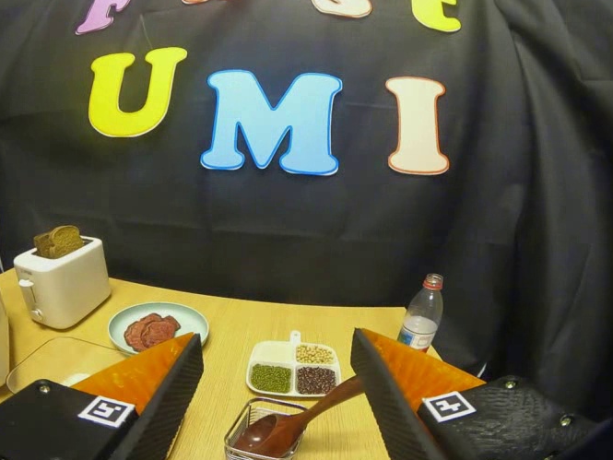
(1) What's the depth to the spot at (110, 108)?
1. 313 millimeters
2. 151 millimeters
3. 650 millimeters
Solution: 3. 650 millimeters
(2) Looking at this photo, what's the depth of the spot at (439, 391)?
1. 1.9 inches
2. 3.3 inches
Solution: 2. 3.3 inches
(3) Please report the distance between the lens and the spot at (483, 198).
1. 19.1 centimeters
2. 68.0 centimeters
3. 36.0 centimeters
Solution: 2. 68.0 centimeters
